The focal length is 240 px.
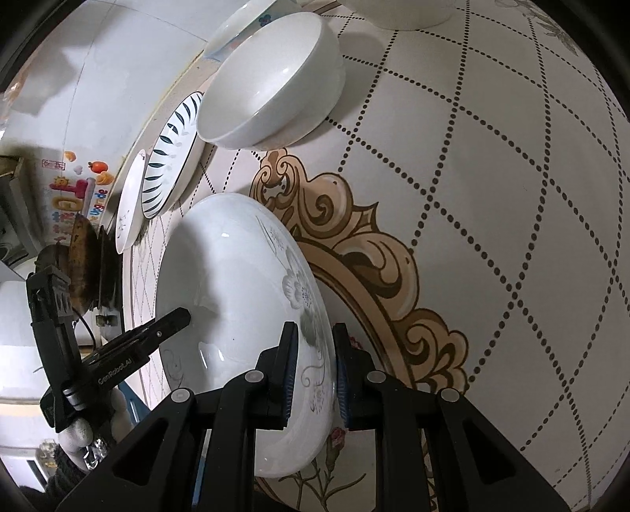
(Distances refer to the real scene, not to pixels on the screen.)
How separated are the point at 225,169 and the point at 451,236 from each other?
194 mm

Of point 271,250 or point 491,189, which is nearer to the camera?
point 491,189

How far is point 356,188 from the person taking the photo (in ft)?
0.424

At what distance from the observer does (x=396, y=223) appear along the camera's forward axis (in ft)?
0.381

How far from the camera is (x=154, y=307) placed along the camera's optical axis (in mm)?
292

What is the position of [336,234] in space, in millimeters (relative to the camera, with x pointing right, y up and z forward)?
(13, 18, 135)

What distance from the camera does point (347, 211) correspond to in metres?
0.132

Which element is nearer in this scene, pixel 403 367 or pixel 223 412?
pixel 223 412

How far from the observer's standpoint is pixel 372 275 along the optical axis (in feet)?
0.400

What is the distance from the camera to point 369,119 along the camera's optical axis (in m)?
0.126

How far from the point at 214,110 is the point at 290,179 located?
8.6cm

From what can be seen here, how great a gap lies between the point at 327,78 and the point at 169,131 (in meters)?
0.310

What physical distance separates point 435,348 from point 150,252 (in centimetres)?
37.7

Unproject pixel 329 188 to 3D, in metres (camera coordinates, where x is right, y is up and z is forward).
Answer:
(0.009, 0.047, 0.139)

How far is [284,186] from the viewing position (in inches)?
6.28

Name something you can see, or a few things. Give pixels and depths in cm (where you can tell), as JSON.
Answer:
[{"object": "gold ornament", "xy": [365, 253], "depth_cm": 12.5}, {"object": "grey flower", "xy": [299, 292]}]

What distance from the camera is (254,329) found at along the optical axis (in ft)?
0.533
